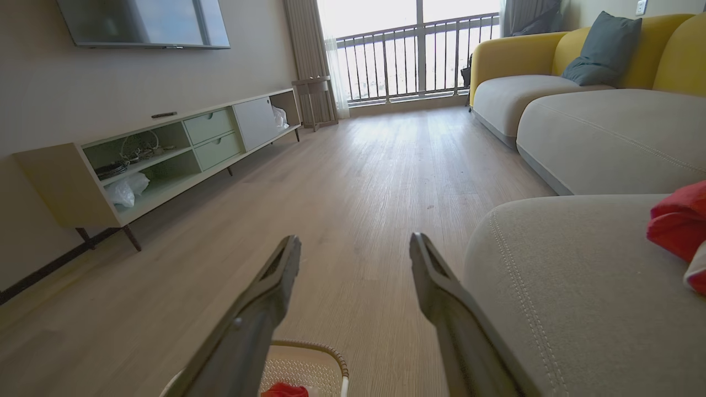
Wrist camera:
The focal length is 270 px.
Find the distance between the spot at (x=108, y=148) and the camera. Give it in m. Tell me briefly.
=> Approximately 1.22 metres.
Distance of the spot at (x=643, y=160) from the lens (m)? Tell me briefly.
=> 0.61 metres from the camera.
How much deeper does the spot at (x=401, y=38) sit in the image than the spot at (x=380, y=161) (m)? Answer in a sentence.
=> The spot at (x=401, y=38) sits 1.35 metres further back.
Of the two, the spot at (x=511, y=246) and the spot at (x=434, y=52), which one is farther back? Answer in a sentence.
=> The spot at (x=434, y=52) lies farther out.
Say the depth of the spot at (x=331, y=128). Give it in m. Tell me briefly.
=> Approximately 2.94 metres.
